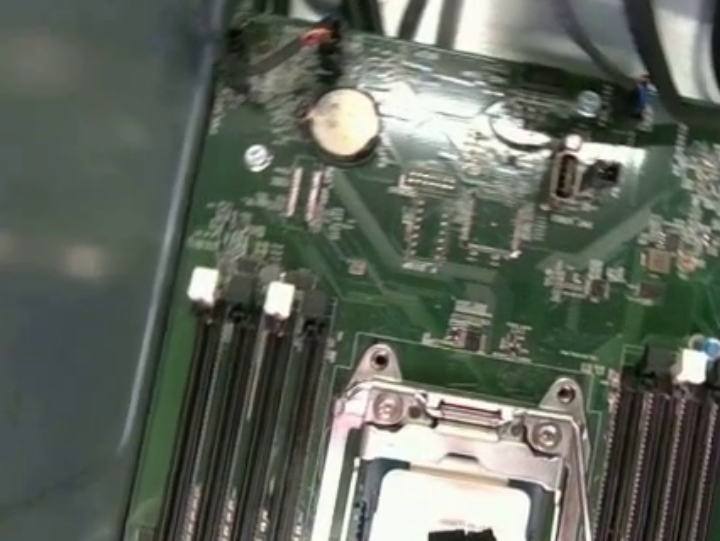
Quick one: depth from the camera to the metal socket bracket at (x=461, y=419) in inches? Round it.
7
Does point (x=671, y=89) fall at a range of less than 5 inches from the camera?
no
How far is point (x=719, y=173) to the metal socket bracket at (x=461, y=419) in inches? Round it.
4
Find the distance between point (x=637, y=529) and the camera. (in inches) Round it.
7
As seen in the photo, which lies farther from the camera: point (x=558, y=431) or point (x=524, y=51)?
point (x=524, y=51)
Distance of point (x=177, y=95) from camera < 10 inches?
yes
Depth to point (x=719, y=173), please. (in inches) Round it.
8
